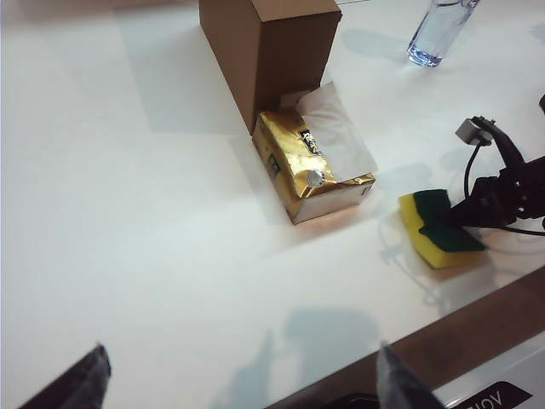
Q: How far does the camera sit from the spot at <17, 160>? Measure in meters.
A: Maybe 0.46 m.
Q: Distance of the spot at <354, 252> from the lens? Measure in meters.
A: 0.47 m.
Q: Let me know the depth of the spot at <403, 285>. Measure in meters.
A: The camera is 0.46 m from the spot at <403, 285>.
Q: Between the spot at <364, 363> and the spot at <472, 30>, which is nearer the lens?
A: Looks like the spot at <364, 363>.
